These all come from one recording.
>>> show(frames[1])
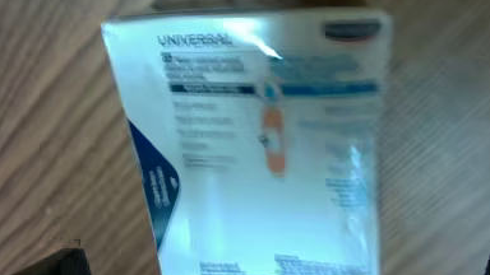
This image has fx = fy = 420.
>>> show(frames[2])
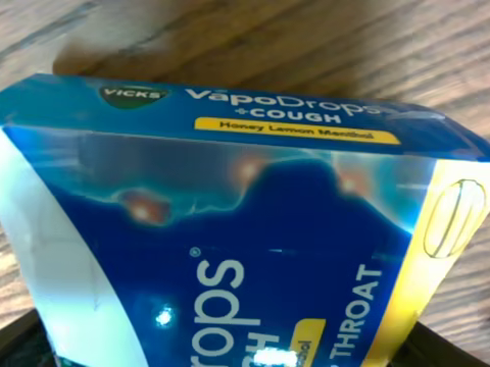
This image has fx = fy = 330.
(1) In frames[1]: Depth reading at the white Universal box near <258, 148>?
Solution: 129 mm.
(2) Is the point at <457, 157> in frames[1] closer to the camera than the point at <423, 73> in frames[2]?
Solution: No.
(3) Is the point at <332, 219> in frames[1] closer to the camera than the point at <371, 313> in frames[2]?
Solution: No.
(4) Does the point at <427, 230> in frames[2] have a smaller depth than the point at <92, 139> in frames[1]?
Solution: Yes.
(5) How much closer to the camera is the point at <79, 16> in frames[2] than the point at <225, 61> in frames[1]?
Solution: 55 mm.
